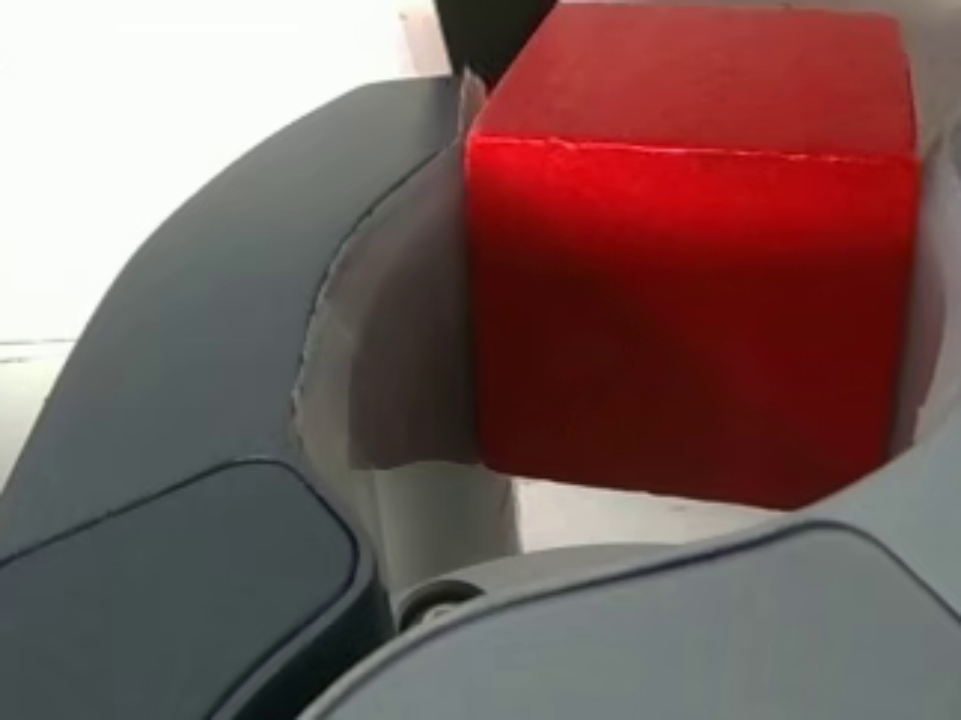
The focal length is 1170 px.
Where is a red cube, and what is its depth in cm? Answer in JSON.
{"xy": [688, 290], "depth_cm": 10.6}
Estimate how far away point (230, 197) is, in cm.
10.1
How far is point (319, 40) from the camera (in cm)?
17.6
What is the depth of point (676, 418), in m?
0.11
